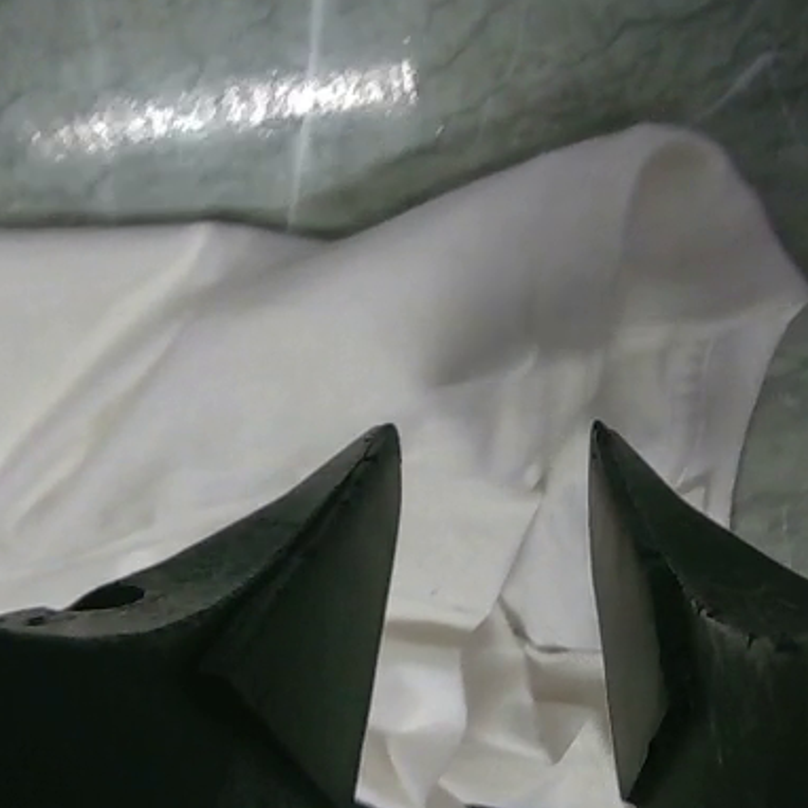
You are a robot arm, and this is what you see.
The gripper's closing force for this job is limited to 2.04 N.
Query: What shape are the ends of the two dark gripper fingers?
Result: Tapered to a point
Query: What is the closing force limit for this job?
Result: The closing force limit is 2.04 N.
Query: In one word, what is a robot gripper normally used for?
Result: Grasping
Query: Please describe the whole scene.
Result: A rumpled white cloth lies on a greenish-grey, marble-look surface, with folds and creases across it. Two dark gripper fingers reach in from the bottom of the view, and a bright reflection shines on the surface near the top.
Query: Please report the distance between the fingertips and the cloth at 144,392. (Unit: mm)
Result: I estimate 107mm.
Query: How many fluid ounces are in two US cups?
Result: There are 16 US fluid ounces in two US cups.
